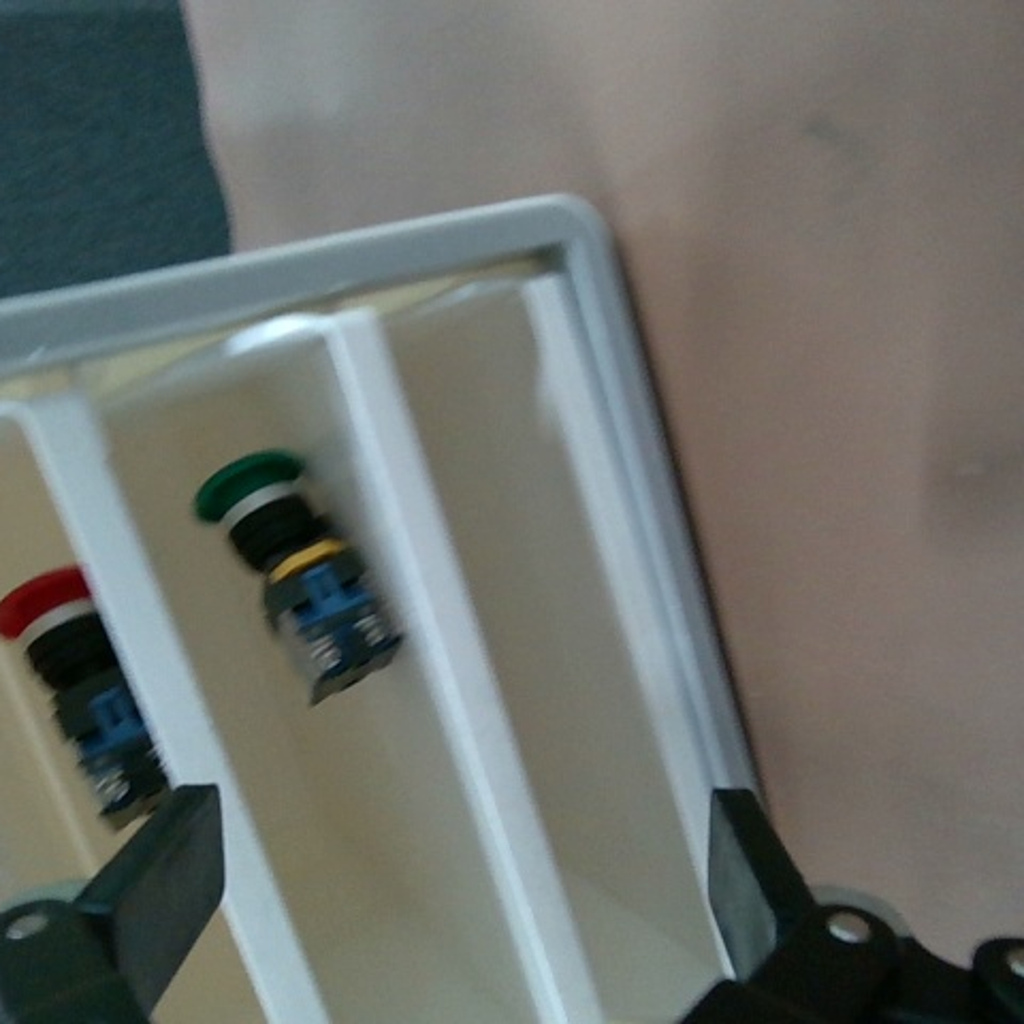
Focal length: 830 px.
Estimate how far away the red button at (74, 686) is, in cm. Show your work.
Real size ≈ 8.3 cm
Opposite edges: (30, 581), (129, 817)
Size in the image = √((129 - 30)² + (817 - 581)²) = 256 px
Distance = focal length · real size / size in the image = 830 · 8.3 / 256 = 26.9 cm
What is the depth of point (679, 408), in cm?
24.6
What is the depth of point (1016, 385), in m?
0.160
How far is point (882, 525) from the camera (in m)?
0.197
